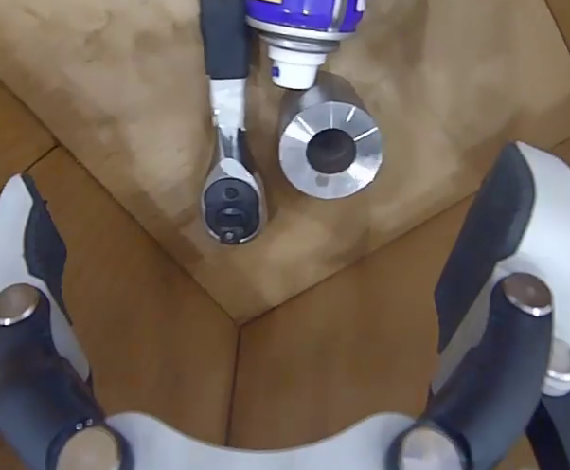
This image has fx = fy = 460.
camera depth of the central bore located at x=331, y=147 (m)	0.183
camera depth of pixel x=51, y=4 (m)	0.185
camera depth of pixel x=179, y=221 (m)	0.248
